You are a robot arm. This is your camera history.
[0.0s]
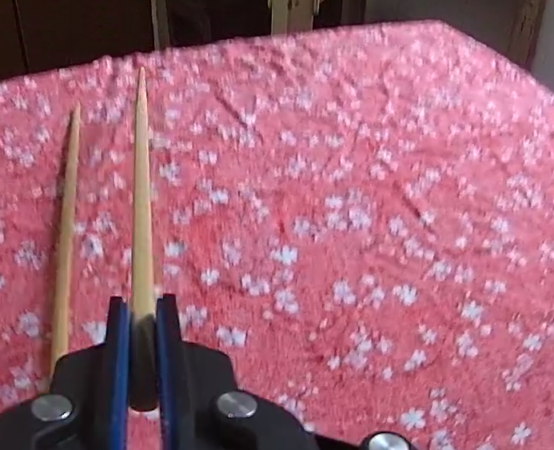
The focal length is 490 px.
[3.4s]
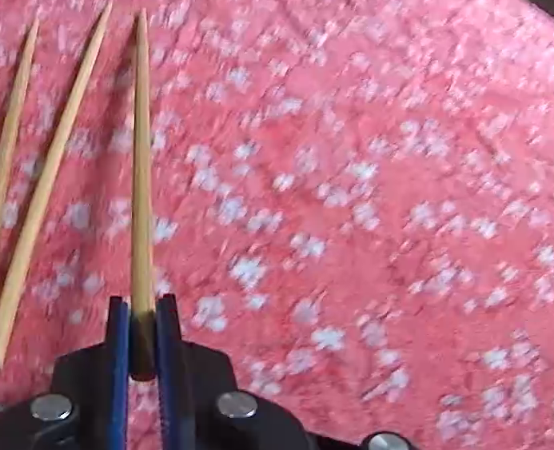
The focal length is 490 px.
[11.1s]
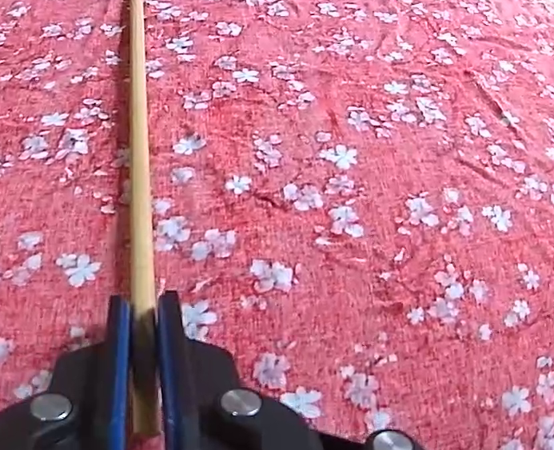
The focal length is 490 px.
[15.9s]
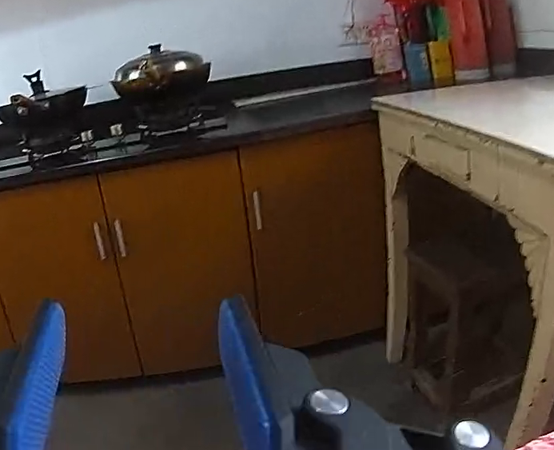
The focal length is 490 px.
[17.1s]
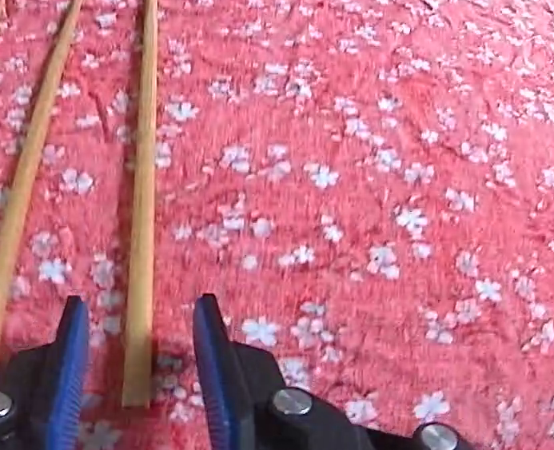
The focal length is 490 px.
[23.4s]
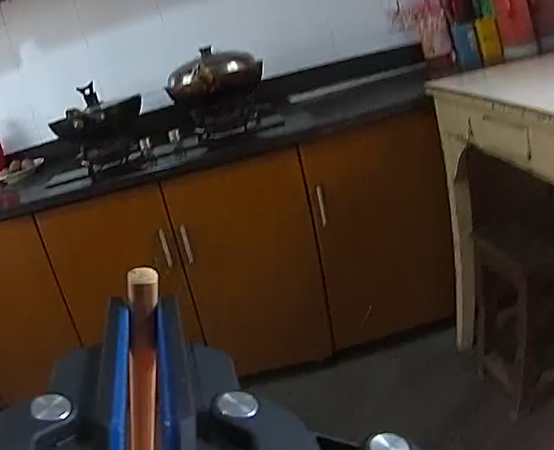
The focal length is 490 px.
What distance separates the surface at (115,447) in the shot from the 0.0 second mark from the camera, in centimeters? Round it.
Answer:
7 cm
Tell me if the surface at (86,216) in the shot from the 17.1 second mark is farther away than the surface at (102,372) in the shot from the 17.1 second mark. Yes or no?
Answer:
yes
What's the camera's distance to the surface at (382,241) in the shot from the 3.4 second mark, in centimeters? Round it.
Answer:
19 cm
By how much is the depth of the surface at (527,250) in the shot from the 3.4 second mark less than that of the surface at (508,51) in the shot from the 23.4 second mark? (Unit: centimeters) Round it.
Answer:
131 cm
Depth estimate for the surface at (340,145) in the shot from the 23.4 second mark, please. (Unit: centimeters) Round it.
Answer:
129 cm
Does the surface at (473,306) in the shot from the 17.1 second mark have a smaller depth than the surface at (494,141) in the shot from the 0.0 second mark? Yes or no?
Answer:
yes
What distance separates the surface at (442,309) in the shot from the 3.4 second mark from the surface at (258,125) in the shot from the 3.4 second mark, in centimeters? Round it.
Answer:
12 cm
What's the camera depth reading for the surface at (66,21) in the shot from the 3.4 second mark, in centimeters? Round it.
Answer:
28 cm
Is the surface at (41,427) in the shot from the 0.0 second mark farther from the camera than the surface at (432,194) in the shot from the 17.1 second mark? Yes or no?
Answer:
no
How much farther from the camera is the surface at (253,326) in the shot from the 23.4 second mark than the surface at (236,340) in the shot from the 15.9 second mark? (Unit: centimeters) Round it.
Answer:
134 cm
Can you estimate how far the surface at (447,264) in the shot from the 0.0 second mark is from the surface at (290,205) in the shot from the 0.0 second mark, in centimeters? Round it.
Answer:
9 cm
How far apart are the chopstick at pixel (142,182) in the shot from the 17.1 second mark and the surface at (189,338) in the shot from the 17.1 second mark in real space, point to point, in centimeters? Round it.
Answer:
6 cm
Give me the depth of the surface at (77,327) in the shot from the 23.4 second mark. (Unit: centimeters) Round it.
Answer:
138 cm
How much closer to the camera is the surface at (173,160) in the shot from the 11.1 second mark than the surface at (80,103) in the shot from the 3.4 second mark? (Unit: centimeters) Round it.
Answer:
6 cm
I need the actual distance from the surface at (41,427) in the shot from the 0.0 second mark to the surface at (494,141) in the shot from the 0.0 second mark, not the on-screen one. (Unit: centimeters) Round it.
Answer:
37 cm
